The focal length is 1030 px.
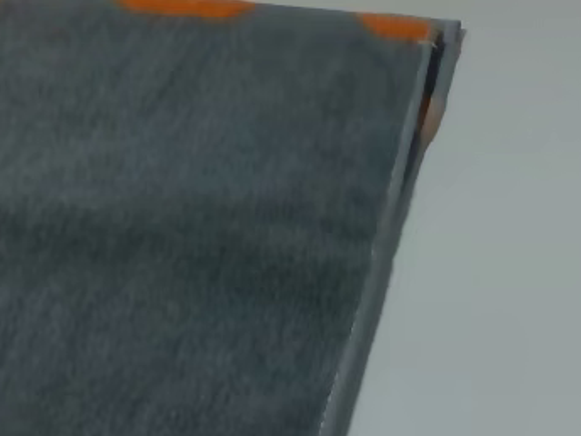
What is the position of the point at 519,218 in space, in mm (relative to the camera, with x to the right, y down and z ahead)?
(110, 0, 490)

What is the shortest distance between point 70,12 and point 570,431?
15.25 inches

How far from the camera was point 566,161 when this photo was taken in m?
0.512

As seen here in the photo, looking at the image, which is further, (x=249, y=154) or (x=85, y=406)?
(x=249, y=154)

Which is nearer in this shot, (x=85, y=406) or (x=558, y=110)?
(x=85, y=406)

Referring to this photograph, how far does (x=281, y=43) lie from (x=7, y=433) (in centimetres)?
26.9

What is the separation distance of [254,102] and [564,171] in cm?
16.9

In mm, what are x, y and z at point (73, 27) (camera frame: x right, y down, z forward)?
(-125, -110, 619)

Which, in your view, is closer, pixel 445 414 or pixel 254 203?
pixel 445 414

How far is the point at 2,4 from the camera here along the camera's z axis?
2.102 ft

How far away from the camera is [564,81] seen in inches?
21.69

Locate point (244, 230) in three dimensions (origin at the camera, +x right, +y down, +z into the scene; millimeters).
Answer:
(-22, 6, 493)

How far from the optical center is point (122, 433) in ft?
1.409

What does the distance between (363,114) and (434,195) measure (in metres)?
0.067

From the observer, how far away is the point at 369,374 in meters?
0.441

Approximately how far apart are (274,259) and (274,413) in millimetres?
82

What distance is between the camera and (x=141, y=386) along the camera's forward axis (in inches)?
17.49

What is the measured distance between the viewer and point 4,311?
1.573ft

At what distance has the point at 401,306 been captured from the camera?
0.463 m

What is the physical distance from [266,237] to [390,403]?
0.345 ft

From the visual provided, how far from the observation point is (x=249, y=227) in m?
0.494
